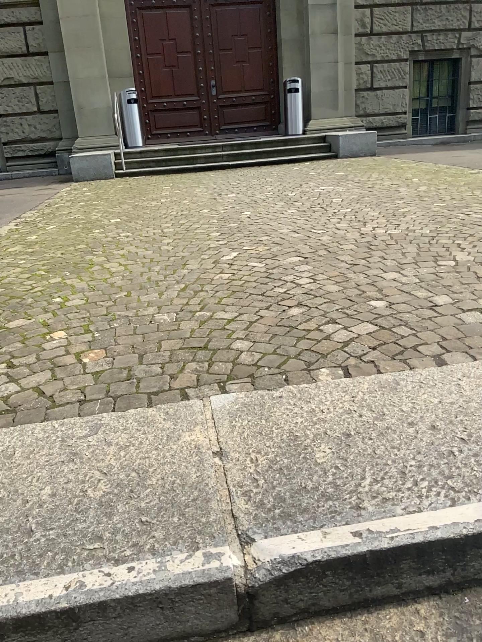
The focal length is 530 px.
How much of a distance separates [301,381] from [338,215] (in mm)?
2574

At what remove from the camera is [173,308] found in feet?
8.04

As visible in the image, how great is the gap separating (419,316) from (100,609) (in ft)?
5.21

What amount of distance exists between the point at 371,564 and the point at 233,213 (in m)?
3.72

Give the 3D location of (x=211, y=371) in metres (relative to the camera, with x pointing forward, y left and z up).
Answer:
(1.83, 0.10, -0.20)

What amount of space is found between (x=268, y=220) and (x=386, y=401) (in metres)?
2.71

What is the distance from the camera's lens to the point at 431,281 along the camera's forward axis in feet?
8.19

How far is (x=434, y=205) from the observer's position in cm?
409

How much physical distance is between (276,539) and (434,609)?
336mm

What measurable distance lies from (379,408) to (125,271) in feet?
6.59

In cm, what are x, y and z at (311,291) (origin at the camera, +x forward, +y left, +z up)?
(252, -34, 11)

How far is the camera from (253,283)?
2688mm

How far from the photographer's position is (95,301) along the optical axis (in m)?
2.64

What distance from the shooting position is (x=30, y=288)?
9.47ft

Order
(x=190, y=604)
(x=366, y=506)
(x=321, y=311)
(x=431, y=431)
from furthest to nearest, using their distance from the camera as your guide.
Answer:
(x=321, y=311) > (x=431, y=431) > (x=366, y=506) > (x=190, y=604)

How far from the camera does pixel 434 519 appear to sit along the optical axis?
3.60 ft

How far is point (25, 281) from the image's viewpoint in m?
3.02

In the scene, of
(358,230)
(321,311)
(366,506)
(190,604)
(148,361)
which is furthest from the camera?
(358,230)

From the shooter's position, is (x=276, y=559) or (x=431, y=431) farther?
(x=431, y=431)

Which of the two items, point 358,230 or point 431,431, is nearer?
point 431,431

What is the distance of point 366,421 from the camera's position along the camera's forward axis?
143cm

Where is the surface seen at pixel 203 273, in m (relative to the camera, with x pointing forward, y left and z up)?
(2.93, 0.20, 0.22)
